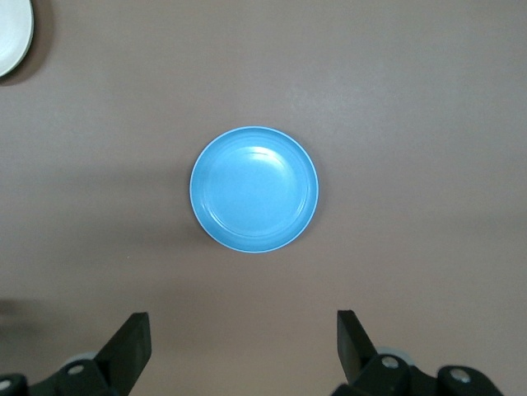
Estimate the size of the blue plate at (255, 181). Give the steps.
Actual size ≈ 19.7 cm
Edges: (190, 189), (318, 189)
Apparent size = 318 - 190 = 128 px
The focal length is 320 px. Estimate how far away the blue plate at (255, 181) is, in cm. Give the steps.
Depth = focal length * actual size / apparent size = 320 * 19.7 / 128 = 49.2 cm
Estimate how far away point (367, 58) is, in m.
0.476
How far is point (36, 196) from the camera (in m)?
0.521
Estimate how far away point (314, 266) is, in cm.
53.8
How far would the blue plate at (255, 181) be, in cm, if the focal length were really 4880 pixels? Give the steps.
Depth = focal length * actual size / apparent size = 4880 * 19.7 / 128 = 751.1 cm
